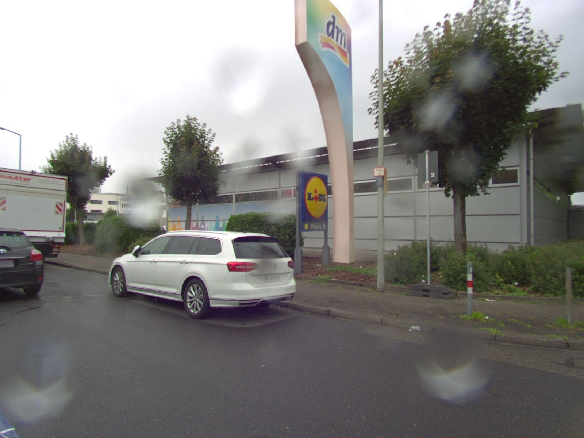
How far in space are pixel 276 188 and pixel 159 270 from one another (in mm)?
14224

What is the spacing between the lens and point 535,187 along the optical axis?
44.5ft

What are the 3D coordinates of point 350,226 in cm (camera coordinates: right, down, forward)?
(199, 24, 1257)

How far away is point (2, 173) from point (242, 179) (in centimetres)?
1219

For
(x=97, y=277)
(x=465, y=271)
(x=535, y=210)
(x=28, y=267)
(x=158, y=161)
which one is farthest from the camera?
(x=158, y=161)

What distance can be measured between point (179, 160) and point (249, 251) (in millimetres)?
11661

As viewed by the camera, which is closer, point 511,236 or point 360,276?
point 360,276

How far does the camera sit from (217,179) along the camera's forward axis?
55.5 feet

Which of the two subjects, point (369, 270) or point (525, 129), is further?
point (369, 270)

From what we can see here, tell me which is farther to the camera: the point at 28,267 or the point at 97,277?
the point at 97,277

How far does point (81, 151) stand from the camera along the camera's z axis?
2377cm

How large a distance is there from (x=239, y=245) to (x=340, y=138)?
25.3 feet

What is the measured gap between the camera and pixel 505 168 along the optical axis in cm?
962

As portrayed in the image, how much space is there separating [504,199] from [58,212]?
57.6 ft

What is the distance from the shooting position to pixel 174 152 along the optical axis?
16.4 m

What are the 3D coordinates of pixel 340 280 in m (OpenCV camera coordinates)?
(1.23, 1.53, 9.47)

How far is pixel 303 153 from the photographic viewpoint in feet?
58.7

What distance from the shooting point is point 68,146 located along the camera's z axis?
23342mm

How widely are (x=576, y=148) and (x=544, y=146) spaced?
9.84ft

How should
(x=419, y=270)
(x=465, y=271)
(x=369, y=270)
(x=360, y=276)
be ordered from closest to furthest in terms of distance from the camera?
(x=465, y=271) → (x=419, y=270) → (x=360, y=276) → (x=369, y=270)

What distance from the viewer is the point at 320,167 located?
18.8 meters

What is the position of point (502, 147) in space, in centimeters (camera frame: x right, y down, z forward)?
(507, -168, 921)

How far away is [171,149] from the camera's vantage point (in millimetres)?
16979
